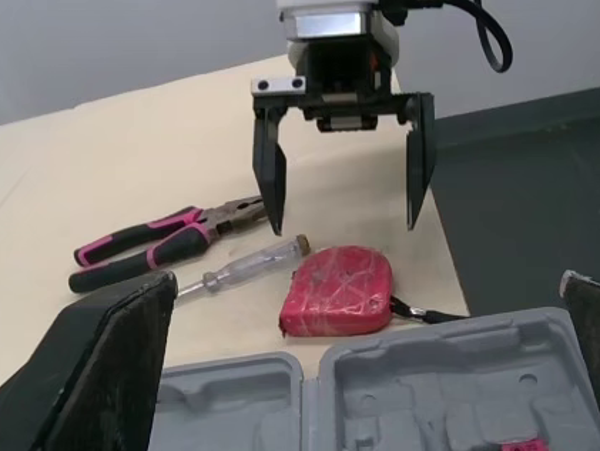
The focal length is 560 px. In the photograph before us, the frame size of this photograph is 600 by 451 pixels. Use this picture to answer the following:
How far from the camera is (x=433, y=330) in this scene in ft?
0.83

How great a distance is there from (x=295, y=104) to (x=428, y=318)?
135 mm

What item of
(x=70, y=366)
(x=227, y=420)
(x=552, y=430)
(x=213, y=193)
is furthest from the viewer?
(x=213, y=193)

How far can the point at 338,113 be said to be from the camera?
1.053 feet

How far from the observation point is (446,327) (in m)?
0.25

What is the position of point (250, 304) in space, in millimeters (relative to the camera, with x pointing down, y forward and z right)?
(47, 336, -29)

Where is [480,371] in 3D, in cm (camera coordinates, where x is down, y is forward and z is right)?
(6.5, 24.6, 8.1)

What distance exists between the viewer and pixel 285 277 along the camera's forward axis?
0.35 metres

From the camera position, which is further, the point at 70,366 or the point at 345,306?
the point at 345,306

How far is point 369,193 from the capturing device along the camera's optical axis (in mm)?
392

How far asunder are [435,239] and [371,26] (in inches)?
5.42

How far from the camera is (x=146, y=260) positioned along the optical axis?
1.254ft

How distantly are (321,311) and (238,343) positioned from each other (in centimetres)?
5.4

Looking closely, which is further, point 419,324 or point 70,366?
point 419,324

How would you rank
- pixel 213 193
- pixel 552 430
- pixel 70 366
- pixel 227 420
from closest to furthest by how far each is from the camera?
pixel 70 366 → pixel 552 430 → pixel 227 420 → pixel 213 193

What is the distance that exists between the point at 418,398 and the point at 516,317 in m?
0.06

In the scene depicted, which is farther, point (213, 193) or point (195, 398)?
point (213, 193)

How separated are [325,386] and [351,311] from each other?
1.98 inches

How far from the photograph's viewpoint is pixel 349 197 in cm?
39.5

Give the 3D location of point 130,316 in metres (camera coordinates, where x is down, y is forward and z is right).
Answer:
(0.013, 0.079, -0.024)

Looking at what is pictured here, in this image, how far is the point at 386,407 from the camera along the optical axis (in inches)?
9.53

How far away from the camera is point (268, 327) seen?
1.038 ft

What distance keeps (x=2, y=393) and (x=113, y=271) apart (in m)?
0.33
